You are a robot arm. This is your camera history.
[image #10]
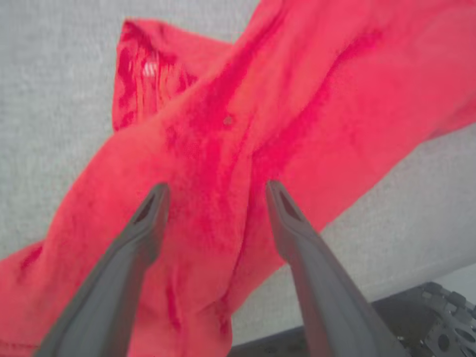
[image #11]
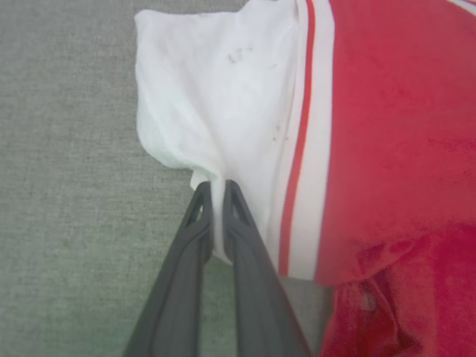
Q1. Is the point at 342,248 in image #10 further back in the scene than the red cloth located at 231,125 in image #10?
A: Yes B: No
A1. A: Yes

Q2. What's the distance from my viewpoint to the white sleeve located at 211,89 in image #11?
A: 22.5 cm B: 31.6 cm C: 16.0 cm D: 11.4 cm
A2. D: 11.4 cm

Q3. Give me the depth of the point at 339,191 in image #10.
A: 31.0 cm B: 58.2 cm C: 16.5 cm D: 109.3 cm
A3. C: 16.5 cm

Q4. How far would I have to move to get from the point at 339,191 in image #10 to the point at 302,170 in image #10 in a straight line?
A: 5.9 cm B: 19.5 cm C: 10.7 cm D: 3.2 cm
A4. D: 3.2 cm

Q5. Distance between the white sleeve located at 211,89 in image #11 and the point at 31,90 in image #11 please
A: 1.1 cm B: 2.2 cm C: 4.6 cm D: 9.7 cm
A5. D: 9.7 cm

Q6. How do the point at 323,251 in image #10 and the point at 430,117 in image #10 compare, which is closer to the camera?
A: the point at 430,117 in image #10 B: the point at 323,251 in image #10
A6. B: the point at 323,251 in image #10

